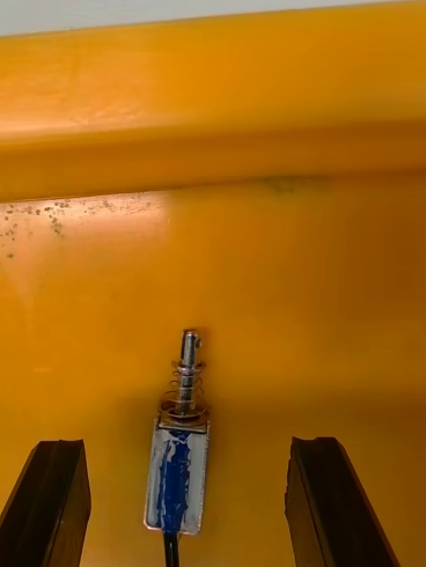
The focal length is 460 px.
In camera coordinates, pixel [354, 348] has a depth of 13 centimeters.
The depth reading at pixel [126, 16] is 12 centimeters.
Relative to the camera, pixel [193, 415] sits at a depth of 13 centimeters.
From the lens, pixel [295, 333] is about 13 centimeters away.
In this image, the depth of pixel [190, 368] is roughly 13 centimeters.
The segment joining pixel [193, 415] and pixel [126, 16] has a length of 11 centimeters.
